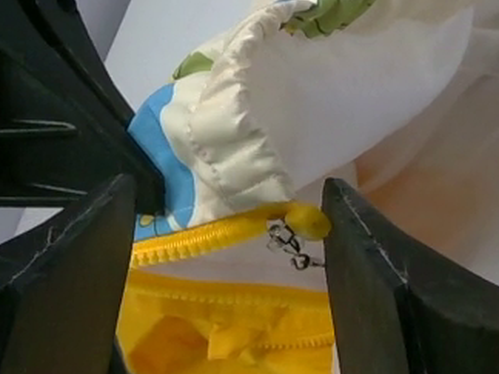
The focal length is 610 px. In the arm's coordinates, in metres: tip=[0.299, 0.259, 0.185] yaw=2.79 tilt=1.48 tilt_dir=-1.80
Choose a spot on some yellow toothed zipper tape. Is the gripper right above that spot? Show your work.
Yellow toothed zipper tape: pixel (197, 240)
Going straight down, the gripper lands at: (226, 192)
Gap right in the image: about -0.015 m
Gap up in the image: about -0.009 m
Image right, in the arm's axes = (cos(yaw), sin(yaw)) = (cos(2.79), sin(2.79)) = (-0.939, 0.344)
Image up, in the arm's axes = (-sin(yaw), cos(yaw)) = (-0.344, -0.939)
Move = gap right * image right + gap up * image up = -0.015 * (-0.939, 0.344) + (-0.009) * (-0.344, -0.939) = (0.017, 0.003) m
Goal = tip + move = (0.299, 0.259) + (0.017, 0.003) = (0.316, 0.262) m
Length of the move = sqrt(0.017^2 + 0.003^2) = 0.017 m
Lined up (within 0.02 m)? 0.017 < 0.02, so yes
